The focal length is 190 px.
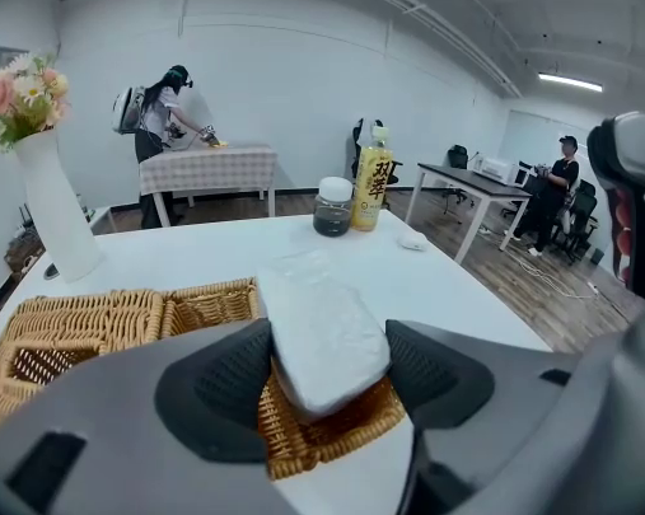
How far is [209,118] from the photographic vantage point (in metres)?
1.656

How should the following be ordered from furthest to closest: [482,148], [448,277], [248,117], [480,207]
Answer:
[482,148], [248,117], [480,207], [448,277]

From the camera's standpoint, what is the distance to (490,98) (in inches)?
96.62

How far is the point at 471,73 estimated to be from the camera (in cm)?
202.0

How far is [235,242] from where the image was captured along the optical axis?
0.333 meters

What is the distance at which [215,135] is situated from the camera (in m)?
1.795

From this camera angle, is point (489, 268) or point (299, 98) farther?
point (299, 98)

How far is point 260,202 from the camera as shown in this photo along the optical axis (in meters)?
2.314

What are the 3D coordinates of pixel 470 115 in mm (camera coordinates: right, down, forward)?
(2978, -2765, 2584)

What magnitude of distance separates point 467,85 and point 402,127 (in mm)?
1921

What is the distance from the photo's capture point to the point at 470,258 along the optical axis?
1.630 m

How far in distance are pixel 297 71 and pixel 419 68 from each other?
194.3cm

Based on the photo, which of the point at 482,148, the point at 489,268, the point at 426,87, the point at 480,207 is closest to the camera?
the point at 480,207

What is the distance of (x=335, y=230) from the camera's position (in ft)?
1.184

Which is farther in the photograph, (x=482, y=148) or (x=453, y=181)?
(x=482, y=148)

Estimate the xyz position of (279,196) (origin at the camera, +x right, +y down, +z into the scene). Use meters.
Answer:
(-0.590, -0.814, 2.463)

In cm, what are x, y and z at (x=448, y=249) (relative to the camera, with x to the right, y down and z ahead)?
(129.7, -4.9, 176.5)

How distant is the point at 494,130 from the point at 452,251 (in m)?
4.244

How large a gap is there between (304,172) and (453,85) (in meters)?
3.165

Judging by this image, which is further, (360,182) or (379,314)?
(360,182)

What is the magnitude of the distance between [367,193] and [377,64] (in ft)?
9.474

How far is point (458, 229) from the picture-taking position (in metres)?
2.131

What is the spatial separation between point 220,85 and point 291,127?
3.212ft
